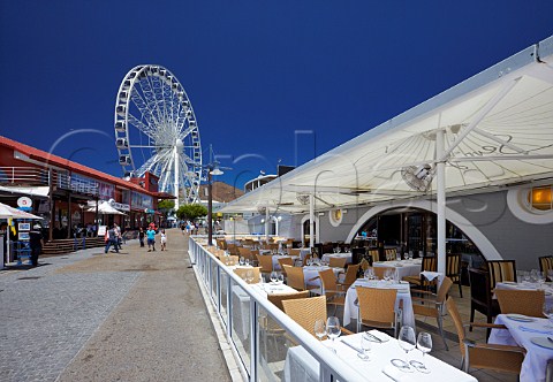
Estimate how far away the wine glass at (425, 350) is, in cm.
193.4
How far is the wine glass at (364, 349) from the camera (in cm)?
217.9
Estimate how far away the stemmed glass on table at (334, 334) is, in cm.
223.6
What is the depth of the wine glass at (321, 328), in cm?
221.6
